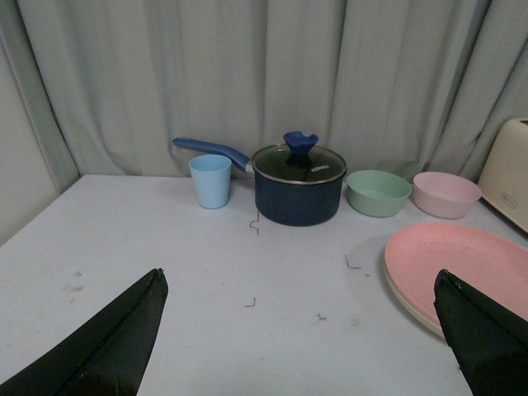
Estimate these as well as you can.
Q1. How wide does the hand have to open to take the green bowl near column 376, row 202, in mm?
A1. 114 mm.

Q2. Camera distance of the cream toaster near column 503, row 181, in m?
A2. 0.601 m.

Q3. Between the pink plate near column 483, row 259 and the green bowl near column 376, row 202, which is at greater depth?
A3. The green bowl.

